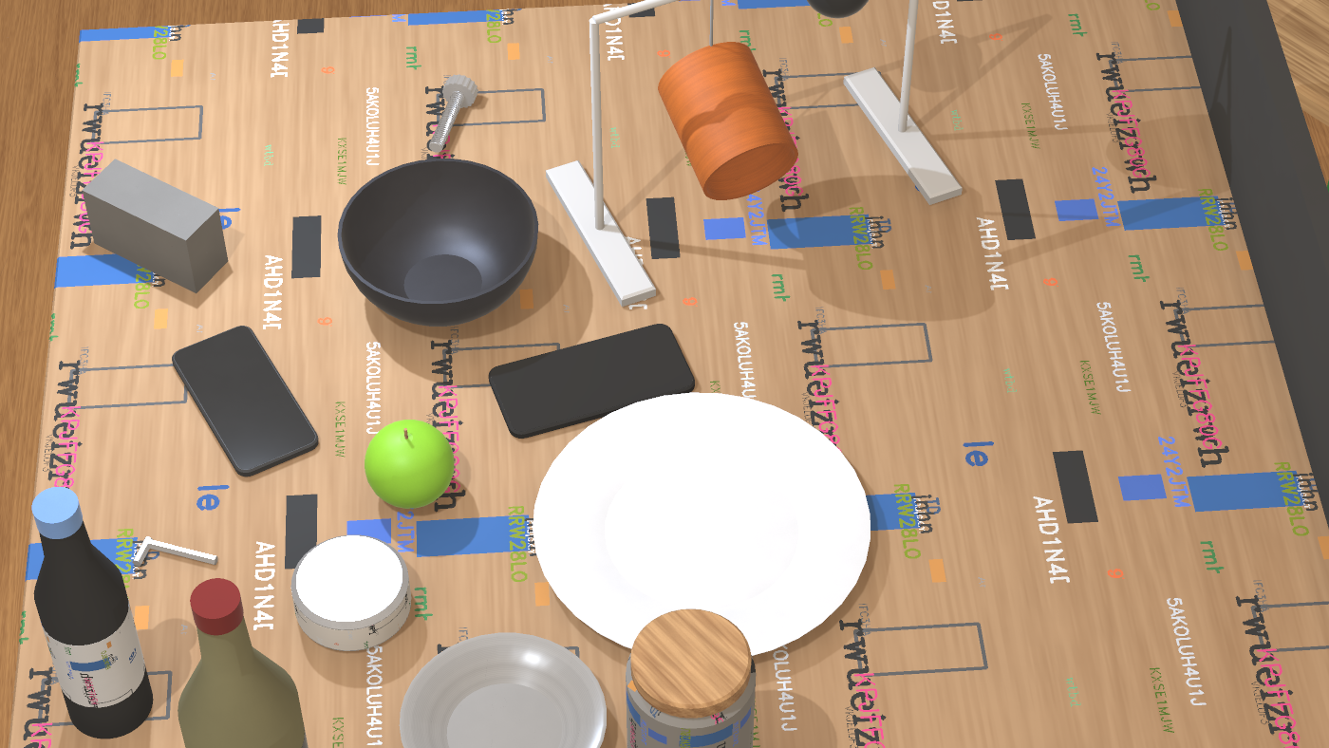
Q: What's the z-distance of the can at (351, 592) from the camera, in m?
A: 1.95
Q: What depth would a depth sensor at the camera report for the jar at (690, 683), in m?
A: 1.77
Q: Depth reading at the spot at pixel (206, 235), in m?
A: 2.16
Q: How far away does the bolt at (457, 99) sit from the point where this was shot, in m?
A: 2.31
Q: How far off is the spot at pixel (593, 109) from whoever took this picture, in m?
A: 2.11
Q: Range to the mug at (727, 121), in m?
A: 2.10
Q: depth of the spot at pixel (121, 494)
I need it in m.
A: 2.05
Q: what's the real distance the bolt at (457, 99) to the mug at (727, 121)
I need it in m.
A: 0.31
